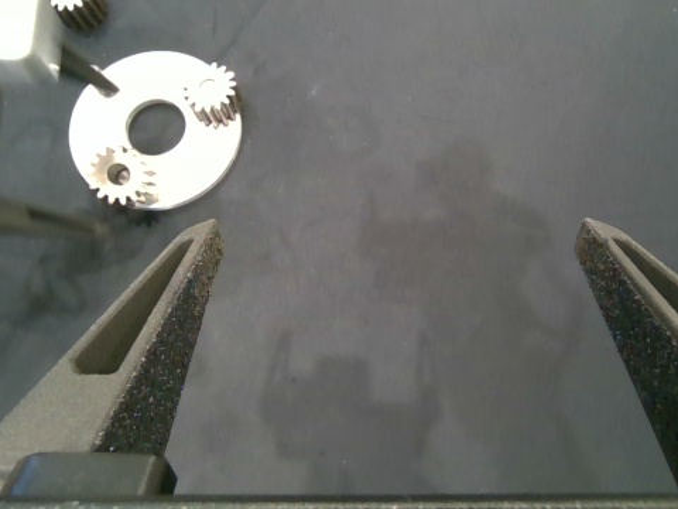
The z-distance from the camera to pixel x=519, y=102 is 39 cm.
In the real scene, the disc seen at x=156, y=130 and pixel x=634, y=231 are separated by 40 cm, point to point.
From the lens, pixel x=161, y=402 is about 9 cm away.
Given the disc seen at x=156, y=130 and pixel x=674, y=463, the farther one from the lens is the disc seen at x=156, y=130.
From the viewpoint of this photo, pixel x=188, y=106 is 38 cm away.
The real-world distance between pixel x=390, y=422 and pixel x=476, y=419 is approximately 6 cm.
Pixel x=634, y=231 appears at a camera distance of 37 cm.
